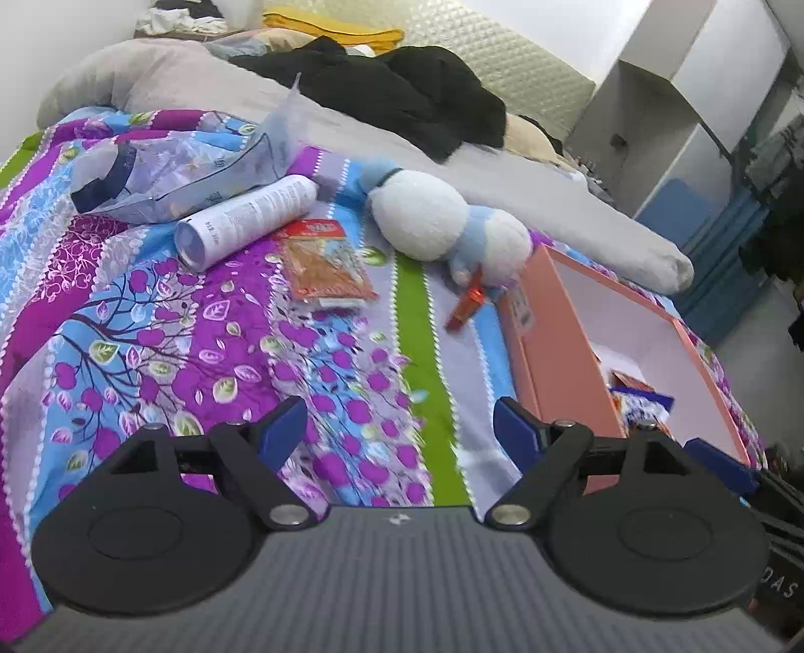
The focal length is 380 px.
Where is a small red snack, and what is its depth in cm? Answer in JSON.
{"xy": [468, 304], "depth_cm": 43.6}
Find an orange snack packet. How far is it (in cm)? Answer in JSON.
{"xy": [327, 266], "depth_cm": 42.2}
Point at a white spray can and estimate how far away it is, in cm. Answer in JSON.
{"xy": [246, 221], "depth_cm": 37.7}
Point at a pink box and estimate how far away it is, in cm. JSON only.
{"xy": [563, 362], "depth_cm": 36.0}
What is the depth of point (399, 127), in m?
0.722
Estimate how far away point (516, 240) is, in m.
0.491
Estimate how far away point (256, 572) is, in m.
0.043
